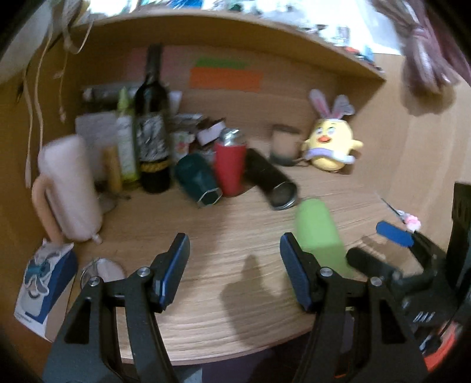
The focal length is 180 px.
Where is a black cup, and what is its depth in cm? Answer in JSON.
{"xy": [271, 183], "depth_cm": 32.2}
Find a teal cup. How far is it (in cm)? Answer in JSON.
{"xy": [197, 179], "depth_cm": 30.9}
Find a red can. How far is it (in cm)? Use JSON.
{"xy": [230, 164], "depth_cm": 32.6}
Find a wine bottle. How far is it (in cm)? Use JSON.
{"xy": [153, 124], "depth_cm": 27.7}
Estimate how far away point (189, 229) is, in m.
0.270
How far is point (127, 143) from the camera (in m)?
0.302
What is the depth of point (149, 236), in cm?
24.6
